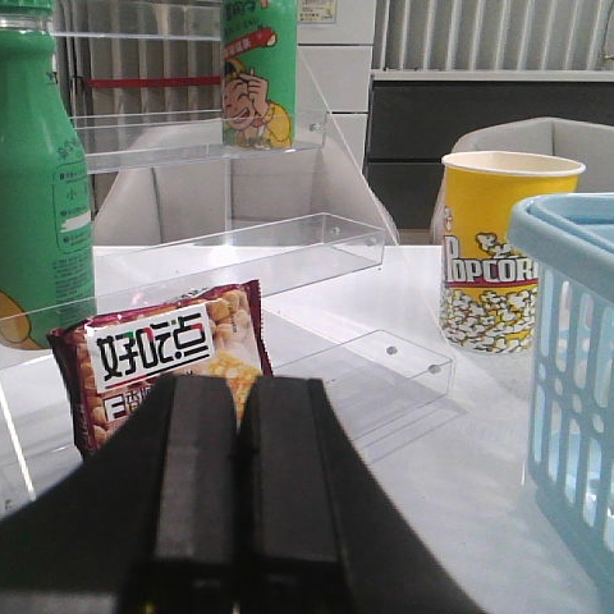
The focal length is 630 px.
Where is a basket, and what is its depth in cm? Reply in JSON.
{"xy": [586, 321], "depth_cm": 32.5}
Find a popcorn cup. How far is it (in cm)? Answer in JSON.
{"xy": [495, 250], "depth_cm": 56.3}
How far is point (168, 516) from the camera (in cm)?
7.7
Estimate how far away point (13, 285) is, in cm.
36.5
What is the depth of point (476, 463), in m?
0.445
